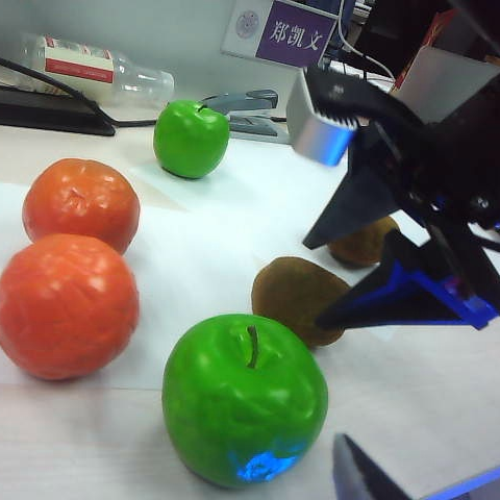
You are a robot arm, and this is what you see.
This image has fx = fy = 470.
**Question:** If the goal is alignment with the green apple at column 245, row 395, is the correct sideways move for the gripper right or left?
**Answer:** right

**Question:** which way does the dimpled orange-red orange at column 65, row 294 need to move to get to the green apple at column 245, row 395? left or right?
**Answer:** right

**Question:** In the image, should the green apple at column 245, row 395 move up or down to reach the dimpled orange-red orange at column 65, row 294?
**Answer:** up

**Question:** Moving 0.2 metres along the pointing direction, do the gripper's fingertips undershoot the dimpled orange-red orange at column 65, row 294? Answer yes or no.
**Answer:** no

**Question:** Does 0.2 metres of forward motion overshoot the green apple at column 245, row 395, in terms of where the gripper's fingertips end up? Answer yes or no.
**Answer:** yes

